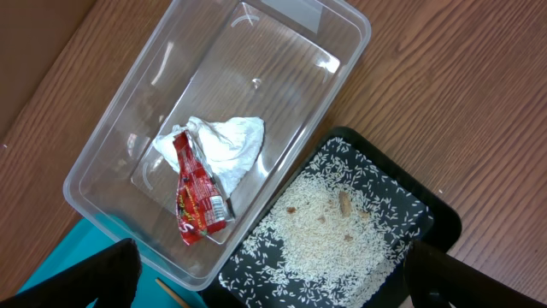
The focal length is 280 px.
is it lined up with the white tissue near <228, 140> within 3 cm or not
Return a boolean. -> False
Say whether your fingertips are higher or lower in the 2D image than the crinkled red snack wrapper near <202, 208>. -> Lower
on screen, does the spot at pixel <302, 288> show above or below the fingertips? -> Below
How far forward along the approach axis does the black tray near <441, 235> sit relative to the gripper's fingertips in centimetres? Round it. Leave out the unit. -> 18
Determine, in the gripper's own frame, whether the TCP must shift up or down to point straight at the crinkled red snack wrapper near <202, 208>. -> down
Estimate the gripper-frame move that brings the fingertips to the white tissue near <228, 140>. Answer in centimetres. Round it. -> left 5 / down 6 / forward 25
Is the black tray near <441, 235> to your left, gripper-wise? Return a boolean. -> False
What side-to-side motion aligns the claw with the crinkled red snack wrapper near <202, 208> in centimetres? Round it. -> left 9
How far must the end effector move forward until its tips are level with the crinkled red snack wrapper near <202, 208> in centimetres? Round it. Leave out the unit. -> 21
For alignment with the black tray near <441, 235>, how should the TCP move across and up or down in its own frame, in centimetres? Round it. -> right 20 / down 15
